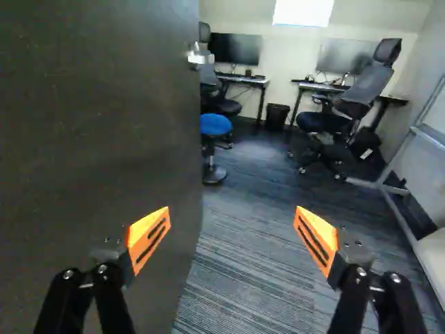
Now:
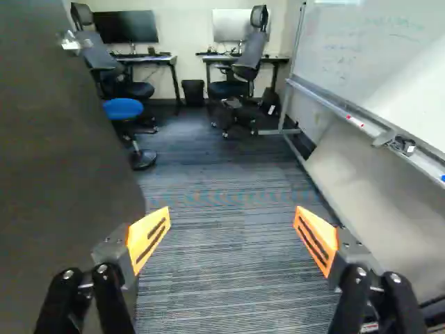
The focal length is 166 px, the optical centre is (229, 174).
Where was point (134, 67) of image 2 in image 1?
[230, 86]
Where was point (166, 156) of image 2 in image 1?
[234, 178]
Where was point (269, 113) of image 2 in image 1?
[362, 158]
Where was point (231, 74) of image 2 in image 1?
[330, 106]
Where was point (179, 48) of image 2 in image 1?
[275, 73]
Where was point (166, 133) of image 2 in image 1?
[239, 151]
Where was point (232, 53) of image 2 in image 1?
[334, 84]
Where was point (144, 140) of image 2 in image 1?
[217, 153]
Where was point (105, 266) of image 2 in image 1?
on the gripper
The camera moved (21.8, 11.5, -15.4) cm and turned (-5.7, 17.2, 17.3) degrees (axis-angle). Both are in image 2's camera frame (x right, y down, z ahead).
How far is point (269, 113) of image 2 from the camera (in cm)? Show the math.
Match in image 1: (362, 158)
Lens distortion: small
Without the rotation = (362, 158) rotated by (5.7, -17.2, -17.3) degrees = (286, 118)
Parallax in x = 286 - 269 = 17 px
Pixels from centre = 286 - 229 = 57 px
Depth = (focal length * move right - pixels from centre * move ahead) / parallax = (166 * 21.8 - 57 * (-15.4)) / 17 = (3618.8 - (-877.8)) / 17 = 4496.6 / 17 = 264.5 cm
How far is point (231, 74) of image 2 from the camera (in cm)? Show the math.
Match in image 1: (330, 106)
Lens distortion: small
Without the rotation = (330, 106) rotated by (5.7, -17.2, -17.3) degrees = (250, 76)
Parallax in x = 250 - 231 = 19 px
Pixels from centre = 250 - 229 = 21 px
Depth = (focal length * move right - pixels from centre * move ahead) / parallax = (166 * 21.8 - 21 * (-15.4)) / 19 = (3618.8 - (-323.4)) / 19 = 3942.2 / 19 = 207.5 cm
